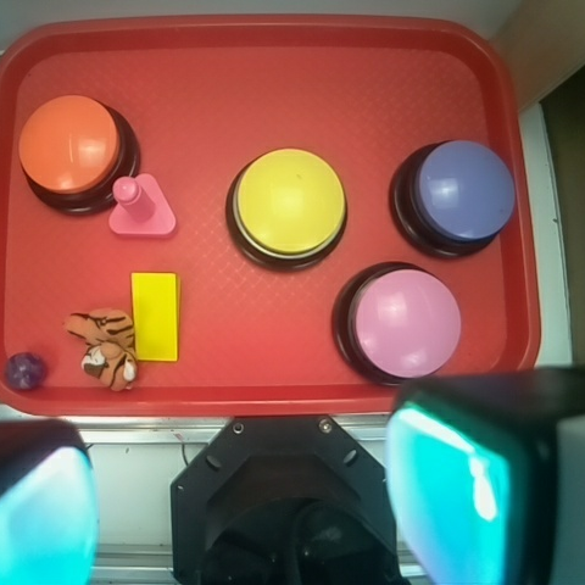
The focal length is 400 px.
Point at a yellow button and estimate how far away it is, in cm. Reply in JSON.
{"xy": [289, 202], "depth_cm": 26.4}
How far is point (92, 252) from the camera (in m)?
0.298
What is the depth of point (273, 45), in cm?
31.5
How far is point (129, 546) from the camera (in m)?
0.283
